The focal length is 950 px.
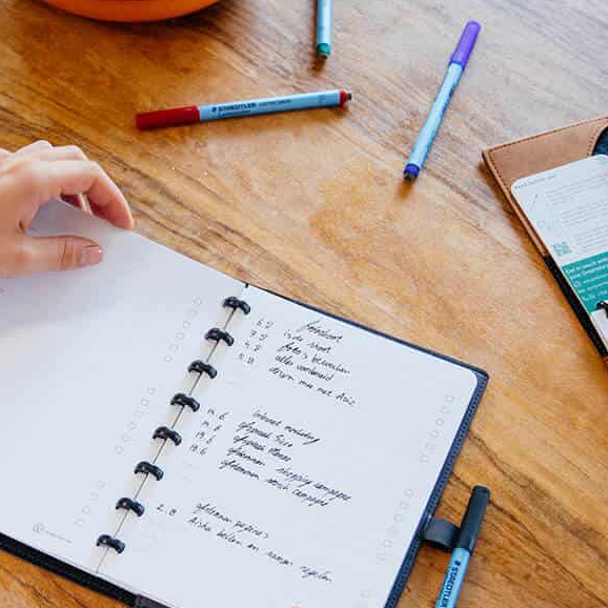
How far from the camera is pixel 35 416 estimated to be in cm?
80

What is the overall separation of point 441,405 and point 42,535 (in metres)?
0.35

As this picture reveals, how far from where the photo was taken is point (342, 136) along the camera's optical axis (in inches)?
37.6

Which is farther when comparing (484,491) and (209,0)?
(209,0)

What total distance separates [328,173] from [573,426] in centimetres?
33

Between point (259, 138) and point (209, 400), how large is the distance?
29 centimetres

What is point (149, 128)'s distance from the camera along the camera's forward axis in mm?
947

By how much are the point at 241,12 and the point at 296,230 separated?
0.89 feet

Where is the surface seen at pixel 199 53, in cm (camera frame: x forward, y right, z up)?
(99, -11, 26)

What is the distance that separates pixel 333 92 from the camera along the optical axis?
962mm

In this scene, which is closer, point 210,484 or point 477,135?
point 210,484

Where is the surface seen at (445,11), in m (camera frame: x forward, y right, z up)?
(1.02, 0.15, 0.31)

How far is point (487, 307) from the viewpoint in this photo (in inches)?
34.6

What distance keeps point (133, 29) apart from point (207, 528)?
1.76ft

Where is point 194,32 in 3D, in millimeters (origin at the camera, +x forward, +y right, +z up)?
(1002, -116, 287)

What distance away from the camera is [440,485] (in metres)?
0.79

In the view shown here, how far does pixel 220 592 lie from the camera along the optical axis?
745mm

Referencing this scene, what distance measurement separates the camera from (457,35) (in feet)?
3.31

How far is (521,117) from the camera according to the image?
0.97 metres

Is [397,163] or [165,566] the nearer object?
[165,566]

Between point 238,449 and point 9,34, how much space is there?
52 centimetres
